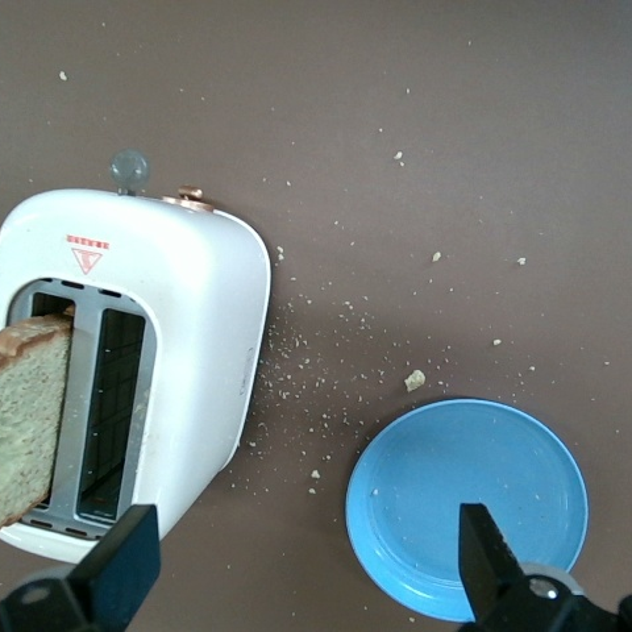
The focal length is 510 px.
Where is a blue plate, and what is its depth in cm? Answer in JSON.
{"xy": [450, 453], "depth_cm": 43.2}
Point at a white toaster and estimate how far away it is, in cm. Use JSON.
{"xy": [163, 282], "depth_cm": 27.1}
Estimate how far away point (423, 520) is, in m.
0.444
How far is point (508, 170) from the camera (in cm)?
40.2
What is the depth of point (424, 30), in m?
0.392
